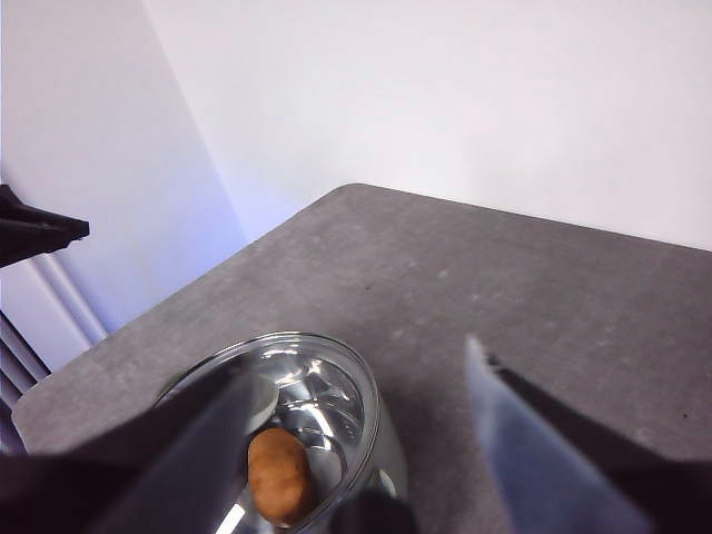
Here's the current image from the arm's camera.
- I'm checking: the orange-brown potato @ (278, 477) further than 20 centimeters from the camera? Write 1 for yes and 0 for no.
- 1
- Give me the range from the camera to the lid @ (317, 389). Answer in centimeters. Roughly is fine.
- 54 centimeters
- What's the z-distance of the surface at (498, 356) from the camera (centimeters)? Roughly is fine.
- 62 centimeters
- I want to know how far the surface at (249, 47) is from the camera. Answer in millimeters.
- 1128 millimeters
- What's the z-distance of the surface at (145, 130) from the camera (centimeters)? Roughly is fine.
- 141 centimeters
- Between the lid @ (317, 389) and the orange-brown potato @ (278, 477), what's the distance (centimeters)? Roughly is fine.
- 11 centimeters
